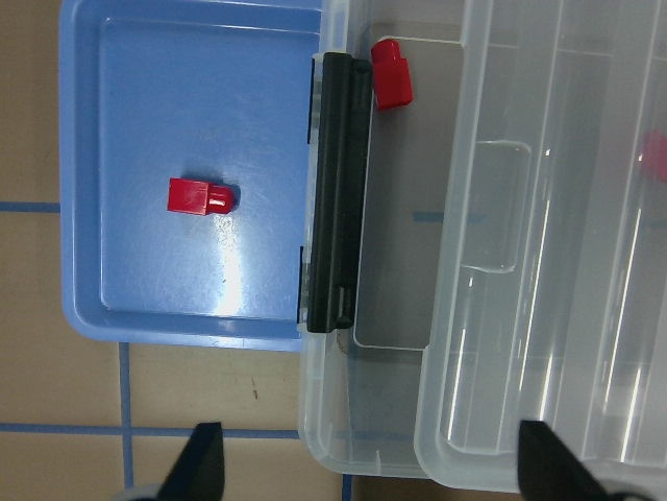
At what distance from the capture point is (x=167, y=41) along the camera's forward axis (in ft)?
1.501

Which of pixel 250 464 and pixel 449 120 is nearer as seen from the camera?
pixel 449 120

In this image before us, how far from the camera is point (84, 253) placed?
470mm

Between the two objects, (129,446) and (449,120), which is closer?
(449,120)

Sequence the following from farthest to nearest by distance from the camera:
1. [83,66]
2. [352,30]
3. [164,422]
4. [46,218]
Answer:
[164,422], [46,218], [83,66], [352,30]

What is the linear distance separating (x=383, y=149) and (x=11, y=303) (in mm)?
409

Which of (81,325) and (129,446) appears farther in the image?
(129,446)

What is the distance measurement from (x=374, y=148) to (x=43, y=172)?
328 millimetres

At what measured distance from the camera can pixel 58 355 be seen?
502mm

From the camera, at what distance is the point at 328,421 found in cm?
34.0

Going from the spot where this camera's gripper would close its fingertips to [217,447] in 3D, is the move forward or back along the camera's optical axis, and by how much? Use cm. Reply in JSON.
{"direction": "back", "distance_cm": 2.3}

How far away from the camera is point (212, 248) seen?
48.9 cm

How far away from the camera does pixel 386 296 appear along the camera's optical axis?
19.48 inches

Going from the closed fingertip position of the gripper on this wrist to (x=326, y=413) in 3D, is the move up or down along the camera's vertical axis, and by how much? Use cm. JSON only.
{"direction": "down", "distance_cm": 5.6}

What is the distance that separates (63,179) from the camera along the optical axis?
45.1 cm

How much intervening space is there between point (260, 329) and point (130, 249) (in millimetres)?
153

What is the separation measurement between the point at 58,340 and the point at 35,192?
15.3 centimetres

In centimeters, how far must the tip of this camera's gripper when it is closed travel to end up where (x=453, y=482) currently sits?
20.3

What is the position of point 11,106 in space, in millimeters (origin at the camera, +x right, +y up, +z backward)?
(-316, 139, -465)

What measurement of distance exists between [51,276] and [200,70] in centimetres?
25.6

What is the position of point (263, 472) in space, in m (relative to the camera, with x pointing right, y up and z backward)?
(-0.081, -0.242, -0.524)

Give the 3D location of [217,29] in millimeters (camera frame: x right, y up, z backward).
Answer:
(-114, 209, -457)

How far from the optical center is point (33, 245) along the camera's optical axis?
48.5 cm

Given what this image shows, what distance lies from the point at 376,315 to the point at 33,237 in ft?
1.166

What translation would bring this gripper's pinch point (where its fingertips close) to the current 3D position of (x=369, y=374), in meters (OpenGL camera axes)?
(0.021, -0.072, -0.346)

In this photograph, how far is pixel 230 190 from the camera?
46.8 cm

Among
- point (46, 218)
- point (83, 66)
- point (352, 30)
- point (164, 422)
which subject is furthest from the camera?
point (164, 422)
